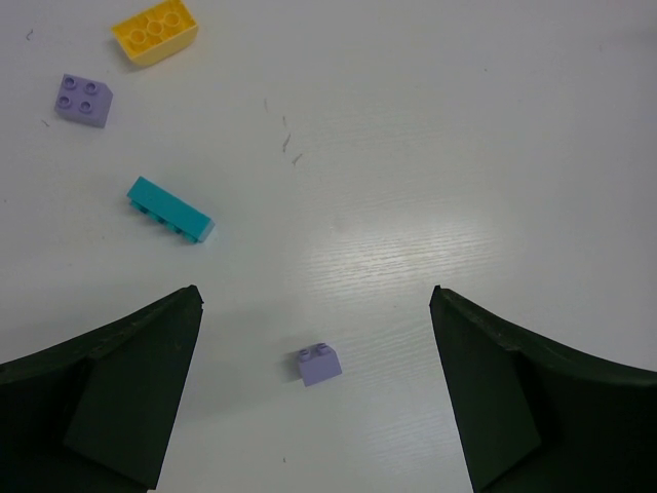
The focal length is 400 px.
[request] Suppose a robot labels objects in order along a horizontal pass, and the small purple brick at column 83, row 98 gets an earlier label than the small purple lego at column 318, row 359. Did it start at the left or right?
[reply] left
[request] Is it false that the small purple brick at column 83, row 98 sits right of the photo's centre?
[reply] yes
[request] A point further along the ray from the cyan lego at column 154, row 200 past the small purple lego at column 318, row 359 lies on which side of the small purple lego at column 318, row 359, right or left?
[reply] right
[request] Which side of the cyan lego at column 154, row 200 would you tap to send it toward the middle of the picture, right or left?
[reply] left
[request] When a scanner sweeps this picture from top to bottom, does it reach the small purple brick at column 83, row 98 earlier than the small purple lego at column 318, row 359?
[reply] yes
